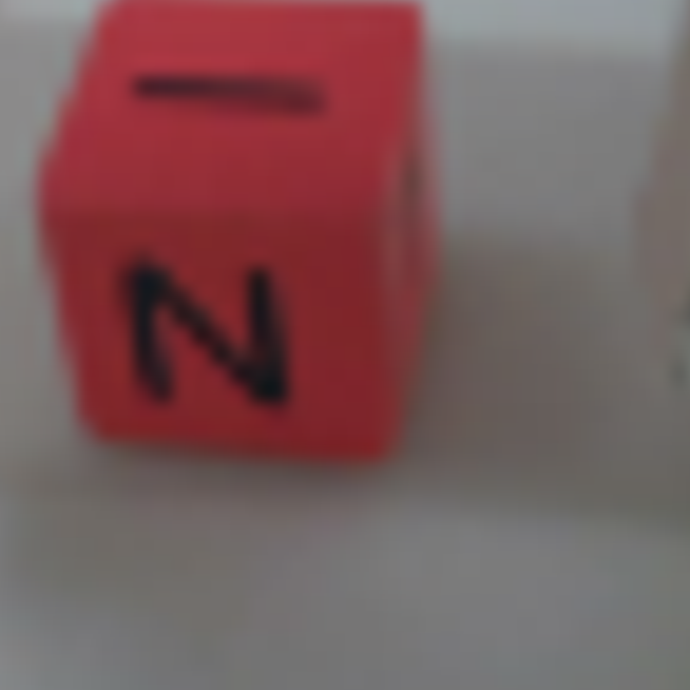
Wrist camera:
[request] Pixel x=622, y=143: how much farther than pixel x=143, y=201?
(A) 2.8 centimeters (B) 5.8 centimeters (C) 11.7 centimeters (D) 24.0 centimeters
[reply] (B)
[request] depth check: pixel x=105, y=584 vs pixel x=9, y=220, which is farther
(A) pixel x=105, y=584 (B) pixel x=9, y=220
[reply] (B)
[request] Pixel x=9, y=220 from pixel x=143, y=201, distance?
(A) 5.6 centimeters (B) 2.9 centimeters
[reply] (A)
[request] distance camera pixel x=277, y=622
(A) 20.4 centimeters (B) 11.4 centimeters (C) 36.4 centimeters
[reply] (A)
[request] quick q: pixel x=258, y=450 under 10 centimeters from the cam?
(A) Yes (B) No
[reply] (B)
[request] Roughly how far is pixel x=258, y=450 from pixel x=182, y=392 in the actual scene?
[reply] 1.1 centimeters
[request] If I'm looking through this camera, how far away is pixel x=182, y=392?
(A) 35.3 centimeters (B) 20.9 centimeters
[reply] (B)
